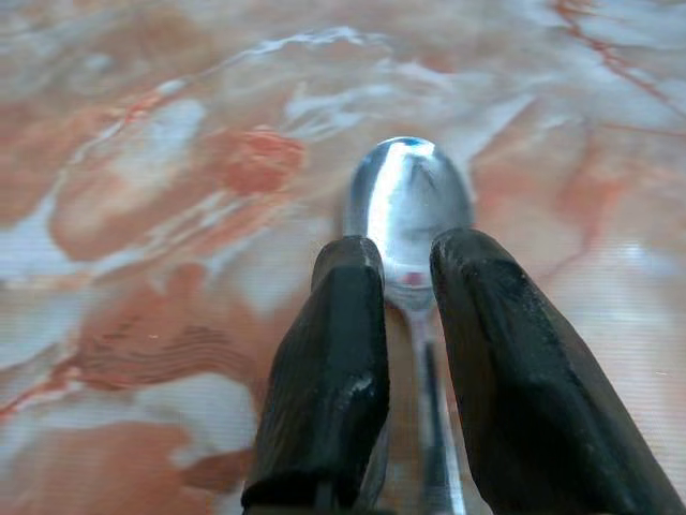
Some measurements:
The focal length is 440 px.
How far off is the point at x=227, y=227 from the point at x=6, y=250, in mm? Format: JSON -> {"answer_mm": 88}
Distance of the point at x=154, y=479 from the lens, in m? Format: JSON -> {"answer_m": 0.112}
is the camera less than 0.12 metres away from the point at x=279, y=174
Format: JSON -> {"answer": false}
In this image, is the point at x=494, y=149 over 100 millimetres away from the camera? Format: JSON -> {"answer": true}
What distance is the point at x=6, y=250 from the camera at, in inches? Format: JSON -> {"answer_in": 6.6}
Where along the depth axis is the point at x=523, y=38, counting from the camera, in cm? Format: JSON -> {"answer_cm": 23.1}
